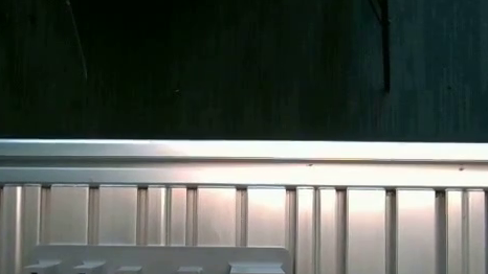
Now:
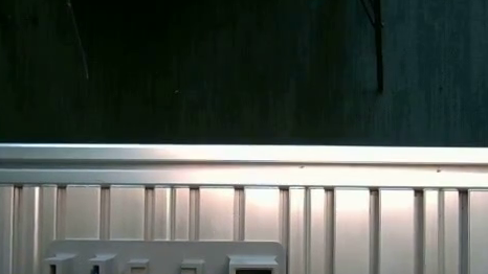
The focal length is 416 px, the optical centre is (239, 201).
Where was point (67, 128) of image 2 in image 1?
[65, 129]
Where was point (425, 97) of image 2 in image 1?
[433, 97]
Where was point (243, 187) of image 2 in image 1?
[246, 187]
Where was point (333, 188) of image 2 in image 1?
[345, 188]
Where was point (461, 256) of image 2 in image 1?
[487, 264]
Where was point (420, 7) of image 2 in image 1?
[427, 5]
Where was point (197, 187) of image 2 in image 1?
[195, 187]
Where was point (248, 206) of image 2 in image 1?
[251, 208]
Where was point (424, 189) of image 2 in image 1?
[446, 190]
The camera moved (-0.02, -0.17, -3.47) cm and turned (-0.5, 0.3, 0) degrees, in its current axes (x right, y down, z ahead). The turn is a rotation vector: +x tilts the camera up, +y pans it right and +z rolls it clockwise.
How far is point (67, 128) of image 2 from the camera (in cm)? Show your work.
Match in image 1: (65, 129)
Lens distortion: small
With the camera's turn undone = (65, 129) rotated by (0.5, -0.3, 0) degrees = (62, 125)
Parallax in x = 62 - 67 = -5 px, too small to triangulate
Estimated depth ≈ 117.9 cm
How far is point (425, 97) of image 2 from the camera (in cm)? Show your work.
Match in image 1: (433, 97)
Lens distortion: small
With the camera's turn undone = (433, 97) rotated by (0.5, -0.3, 0) degrees = (431, 93)
Parallax in x = 431 - 425 = 6 px, too small to triangulate
Estimated depth ≈ 116.0 cm
